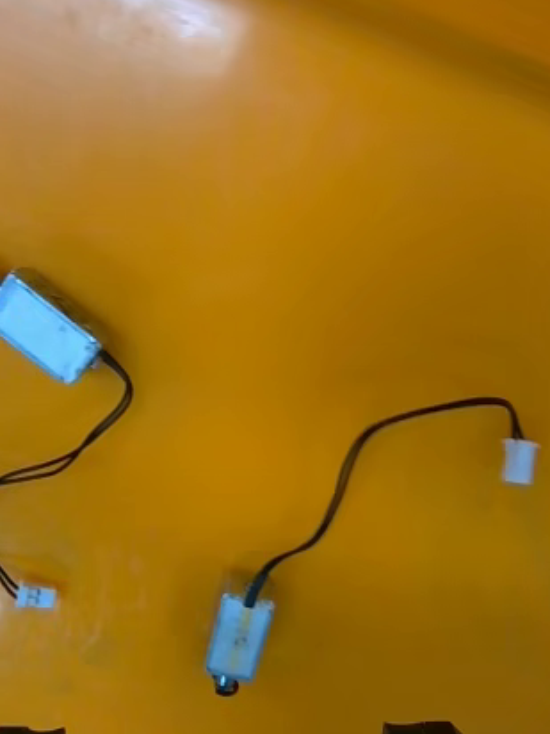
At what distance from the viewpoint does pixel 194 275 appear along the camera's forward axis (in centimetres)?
13.4

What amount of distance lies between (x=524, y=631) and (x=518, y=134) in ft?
0.339

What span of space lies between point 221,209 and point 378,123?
31mm

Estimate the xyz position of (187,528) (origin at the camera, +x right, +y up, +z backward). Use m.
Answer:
(-0.019, -0.035, -0.149)

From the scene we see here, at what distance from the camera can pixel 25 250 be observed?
0.436 ft

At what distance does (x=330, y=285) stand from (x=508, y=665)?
0.314ft

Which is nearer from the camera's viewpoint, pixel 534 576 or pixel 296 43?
pixel 296 43

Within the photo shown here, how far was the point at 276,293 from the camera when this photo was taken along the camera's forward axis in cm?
13.5

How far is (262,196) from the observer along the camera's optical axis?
13.0 cm

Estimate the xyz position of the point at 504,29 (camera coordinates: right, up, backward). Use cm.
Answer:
(3.8, 5.6, -12.2)

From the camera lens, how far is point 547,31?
12.2 cm

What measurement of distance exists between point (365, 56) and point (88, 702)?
0.153 m

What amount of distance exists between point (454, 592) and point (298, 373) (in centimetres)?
6.0

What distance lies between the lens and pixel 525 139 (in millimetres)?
126

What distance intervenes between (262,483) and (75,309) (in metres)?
0.052

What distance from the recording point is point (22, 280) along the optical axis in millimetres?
126

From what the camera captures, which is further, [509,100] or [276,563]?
[276,563]

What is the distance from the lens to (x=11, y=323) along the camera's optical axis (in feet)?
0.416

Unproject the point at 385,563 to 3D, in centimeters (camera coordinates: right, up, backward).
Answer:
(2.4, -4.3, -15.0)

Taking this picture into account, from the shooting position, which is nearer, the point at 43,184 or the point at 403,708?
the point at 43,184

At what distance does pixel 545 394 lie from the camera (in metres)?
0.139
